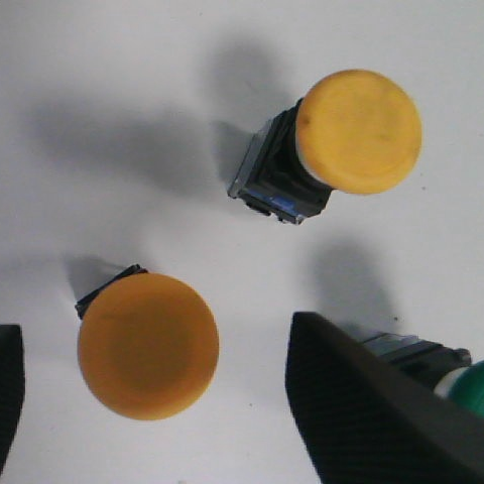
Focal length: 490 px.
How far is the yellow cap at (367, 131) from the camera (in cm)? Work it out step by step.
True size ≈ 3.8 cm
Opposite edges: (296, 131), (420, 131)
Apparent size = 420 − 296 = 124 px
Distance from the camera = focal length × true size / apparent size = 490 × 3.8 / 124 = 15.0 cm
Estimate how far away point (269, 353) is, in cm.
22.4
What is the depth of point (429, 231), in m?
0.238
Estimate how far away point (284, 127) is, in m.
0.185
